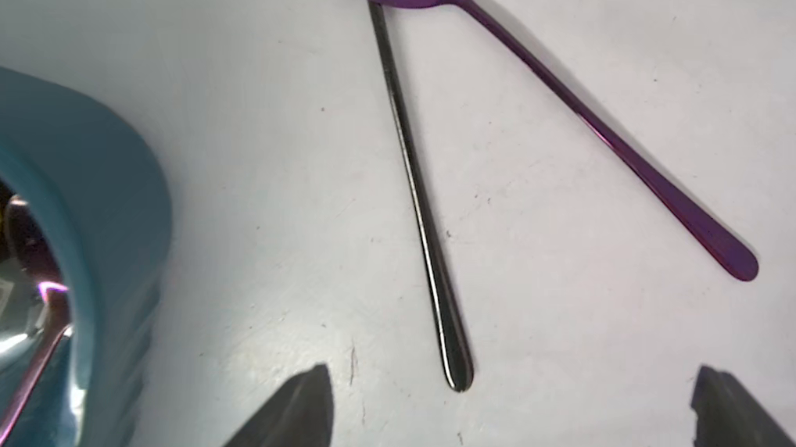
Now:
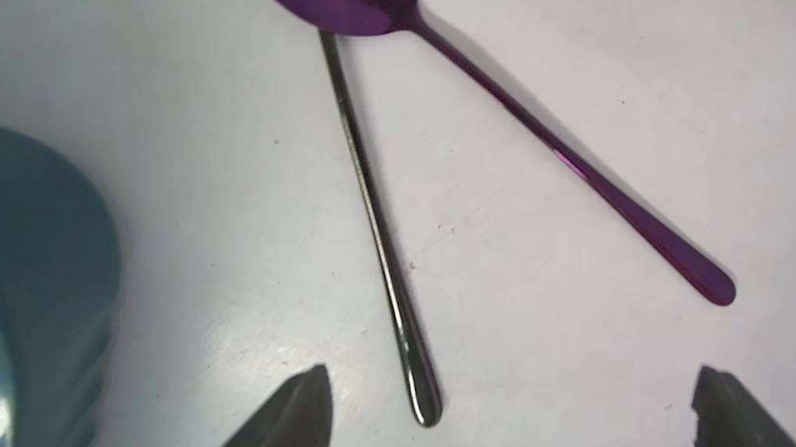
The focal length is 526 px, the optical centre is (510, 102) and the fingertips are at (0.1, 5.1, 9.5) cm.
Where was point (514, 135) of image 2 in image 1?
[551, 109]
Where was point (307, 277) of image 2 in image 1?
[348, 242]
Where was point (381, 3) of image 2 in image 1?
out of view
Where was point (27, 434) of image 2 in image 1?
[96, 385]
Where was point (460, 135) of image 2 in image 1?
[499, 108]
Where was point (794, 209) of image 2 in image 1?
out of view
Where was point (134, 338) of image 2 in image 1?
[181, 297]
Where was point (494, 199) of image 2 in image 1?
[529, 171]
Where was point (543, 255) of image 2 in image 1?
[575, 226]
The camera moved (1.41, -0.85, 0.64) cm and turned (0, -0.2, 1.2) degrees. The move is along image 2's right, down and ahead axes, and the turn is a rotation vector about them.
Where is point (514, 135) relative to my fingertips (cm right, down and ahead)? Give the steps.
In image 1: (551, 109)
Lens distortion: small
Corrected for the turn = (551, 109) rotated by (0, 0.2, -1.2) degrees = (553, 108)
Disparity in x = 553 - 514 = 39 px
Pixels from centre = 553 - 510 = 43 px
Depth = (focal length * move right - pixels from centre * move ahead) / disparity = (526 * 1.41 - 43 * 0.64) / 39 = (741.66 - 27.52) / 39 = 714.14 / 39 = 18.3 cm
Right of the camera = (x - centre x) * depth / focal length = (514 - 510) * 18.3 / 526 = 0.1 cm
Down from the camera = (y - centre y) * depth / focal length = (135 - 102) * 18.3 / 526 = 1.1 cm
Offset = (right, down, depth) - fingertips = (0.1, 1.1, 18.3) - (0.1, 5.1, 9.5) = (0.0, -4.0, 8.8) cm
Between the fingers? no
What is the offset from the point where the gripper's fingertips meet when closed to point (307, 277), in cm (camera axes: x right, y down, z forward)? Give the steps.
In image 1: (348, 242)
Lens distortion: small
Corrected for the turn = (348, 242) rotated by (0, 0.2, -1.2) degrees = (353, 245)
Disparity in x = 353 - 307 = 46 px
Pixels from centre = 353 - 510 = -157 px
Depth = (focal length * move right - pixels from centre * move ahead) / disparity = (526 * 1.41 - (-157) * 0.64) / 46 = (741.66 - (-100.48)) / 46 = 842.14 / 46 = 18.3 cm
Right of the camera ~ -7.0 cm
Down from the camera ~ 5.7 cm
Offset = (right, down, depth) - fingertips = (-7.0, 5.7, 18.3) - (0.1, 5.1, 9.5) = (-7.1, 0.6, 8.8) cm
Between the fingers? no
